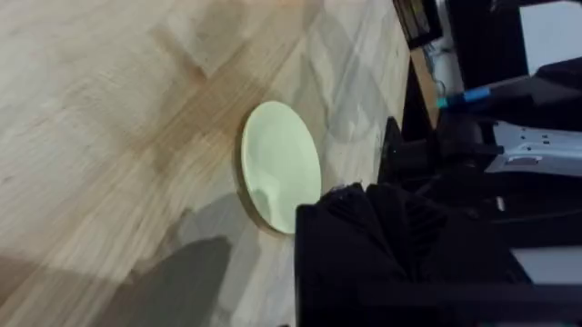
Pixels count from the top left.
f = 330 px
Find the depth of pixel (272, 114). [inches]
11.2
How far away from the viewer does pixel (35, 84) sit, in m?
0.146
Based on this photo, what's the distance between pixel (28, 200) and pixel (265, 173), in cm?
15.8
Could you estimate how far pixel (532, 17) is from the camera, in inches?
72.9
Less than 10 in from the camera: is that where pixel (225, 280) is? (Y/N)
Y.
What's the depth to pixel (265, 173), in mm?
267
